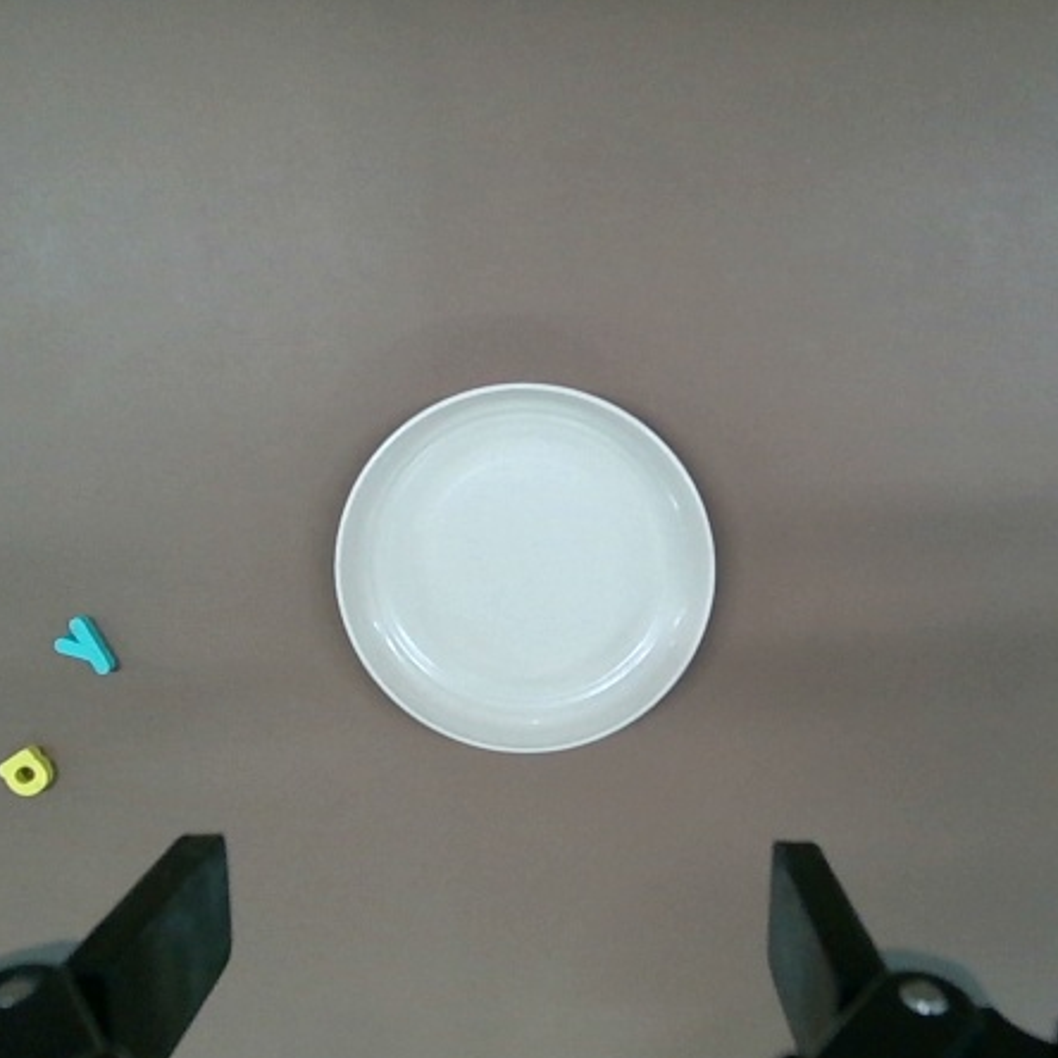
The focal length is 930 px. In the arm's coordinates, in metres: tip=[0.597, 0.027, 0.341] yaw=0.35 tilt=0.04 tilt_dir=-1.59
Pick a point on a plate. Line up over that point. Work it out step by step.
Plate: at (527, 556)
Where the gripper would land: (551, 539)
Gap right in the picture ≈ -0.013 m
Gap up in the picture ≈ -0.009 m
Picture right, in the arm's axes = (cos(yaw), sin(yaw)) = (cos(0.35), sin(0.35)) = (0.939, 0.343)
Picture up, in the arm's axes = (-sin(yaw), cos(yaw)) = (-0.343, 0.939)
Move = gap right * picture right + gap up * picture up = -0.013 * (0.939, 0.343) + (-0.009) * (-0.343, 0.939) = (-0.009, -0.013) m
Goal = tip + move = (0.597, 0.027) + (-0.009, -0.013) = (0.588, 0.014) m
Length of the move = sqrt((-0.009)^2 + (-0.013)^2) = 0.016 m
Already lined up (within 0.02 m)? 0.016 < 0.02, so yes
